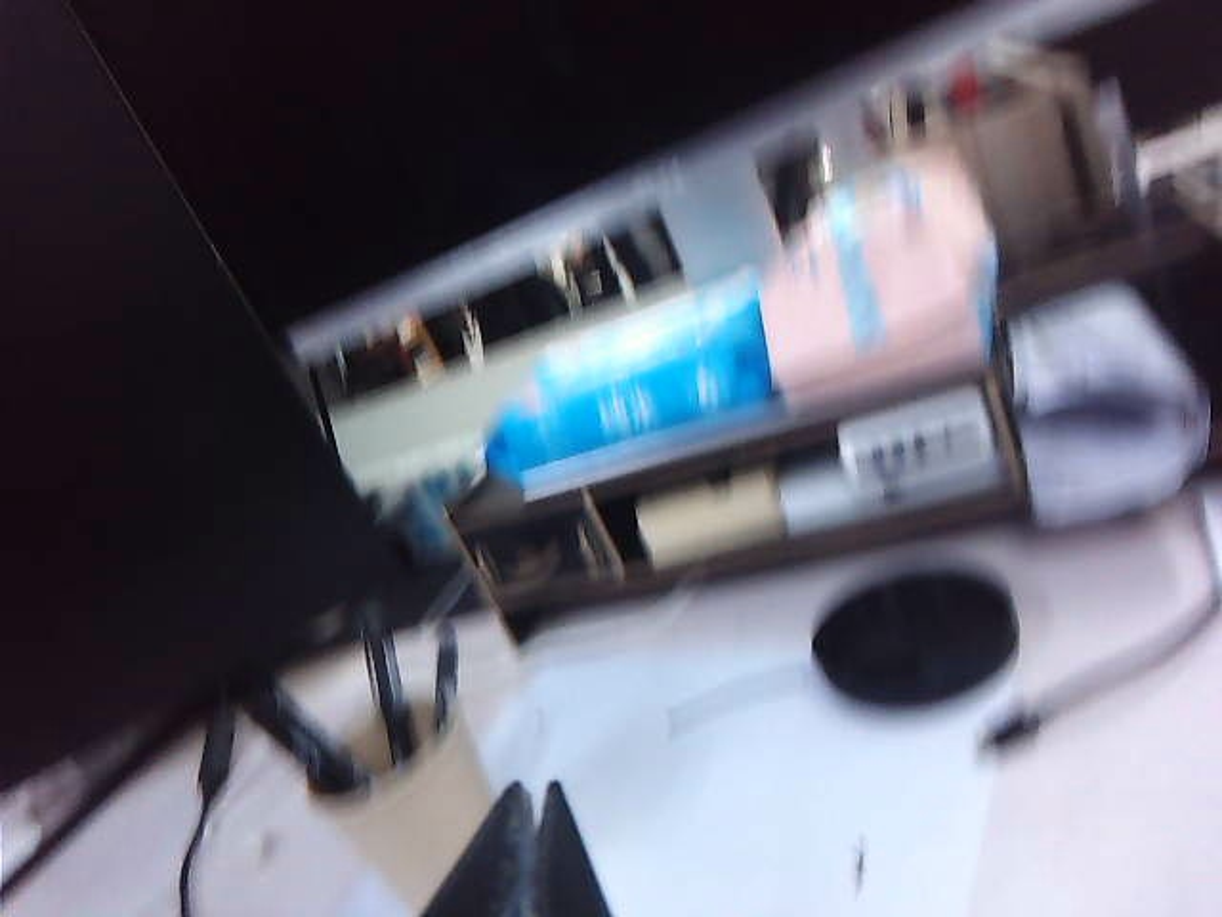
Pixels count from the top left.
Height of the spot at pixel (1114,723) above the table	0.0 centimetres
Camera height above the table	28.4 centimetres
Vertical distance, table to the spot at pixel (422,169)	32.1 centimetres
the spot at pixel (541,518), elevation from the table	9.7 centimetres
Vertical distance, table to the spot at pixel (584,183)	27.3 centimetres
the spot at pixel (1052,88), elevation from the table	20.5 centimetres
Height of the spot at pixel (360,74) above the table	38.4 centimetres
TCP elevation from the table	22.6 centimetres
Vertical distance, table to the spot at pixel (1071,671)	0.0 centimetres
